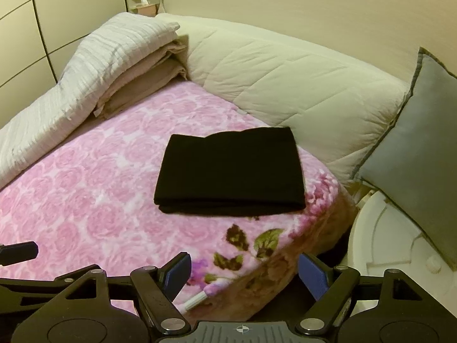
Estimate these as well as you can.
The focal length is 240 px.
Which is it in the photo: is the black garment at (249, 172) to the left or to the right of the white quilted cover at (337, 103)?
Left

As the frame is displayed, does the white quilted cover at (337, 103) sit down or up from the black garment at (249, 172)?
Up

